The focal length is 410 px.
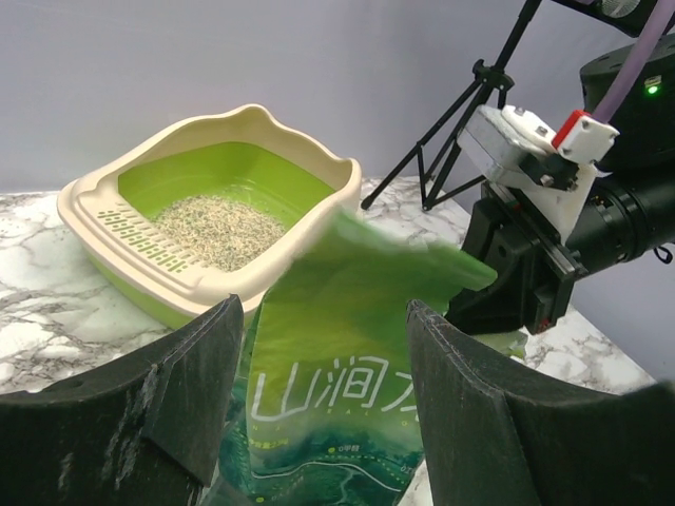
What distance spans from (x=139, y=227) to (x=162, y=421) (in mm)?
421

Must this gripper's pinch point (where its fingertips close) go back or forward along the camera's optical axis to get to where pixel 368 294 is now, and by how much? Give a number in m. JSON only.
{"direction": "forward", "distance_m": 0.039}

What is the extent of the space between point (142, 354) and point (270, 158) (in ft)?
2.082

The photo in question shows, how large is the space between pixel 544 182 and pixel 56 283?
1.682ft

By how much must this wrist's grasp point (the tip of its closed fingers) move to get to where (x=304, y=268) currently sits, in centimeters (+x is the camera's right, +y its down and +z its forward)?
(-0.9, -1.4, 2.4)

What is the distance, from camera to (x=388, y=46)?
72.8 cm

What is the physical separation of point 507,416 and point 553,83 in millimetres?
898

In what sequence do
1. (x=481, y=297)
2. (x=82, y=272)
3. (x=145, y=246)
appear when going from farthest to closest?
(x=82, y=272) → (x=145, y=246) → (x=481, y=297)

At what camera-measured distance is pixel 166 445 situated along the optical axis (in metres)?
0.086

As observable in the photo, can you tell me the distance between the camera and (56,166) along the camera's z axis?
576mm

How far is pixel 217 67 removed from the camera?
0.600 metres

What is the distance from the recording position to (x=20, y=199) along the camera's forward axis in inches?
21.71

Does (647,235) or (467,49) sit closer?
(647,235)

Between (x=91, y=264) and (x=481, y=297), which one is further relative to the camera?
(x=91, y=264)

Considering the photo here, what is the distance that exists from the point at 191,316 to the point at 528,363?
495 millimetres

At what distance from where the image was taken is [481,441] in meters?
0.072

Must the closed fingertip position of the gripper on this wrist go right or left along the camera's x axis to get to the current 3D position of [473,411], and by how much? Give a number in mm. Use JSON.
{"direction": "right", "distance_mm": 31}

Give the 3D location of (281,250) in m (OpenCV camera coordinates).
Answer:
(-0.066, -0.009, 0.459)

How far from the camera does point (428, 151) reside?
0.926 metres

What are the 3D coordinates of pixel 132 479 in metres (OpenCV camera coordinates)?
(-0.037, 0.040, 0.073)

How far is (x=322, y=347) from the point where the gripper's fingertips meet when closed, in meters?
0.055

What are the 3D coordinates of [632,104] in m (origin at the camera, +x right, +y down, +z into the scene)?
(0.162, -0.085, 0.226)

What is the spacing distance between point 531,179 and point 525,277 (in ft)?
0.245

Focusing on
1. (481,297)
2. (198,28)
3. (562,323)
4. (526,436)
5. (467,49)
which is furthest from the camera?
(467,49)

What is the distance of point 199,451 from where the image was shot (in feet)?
0.348

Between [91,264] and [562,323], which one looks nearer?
[91,264]

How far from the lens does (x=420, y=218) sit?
0.859 m
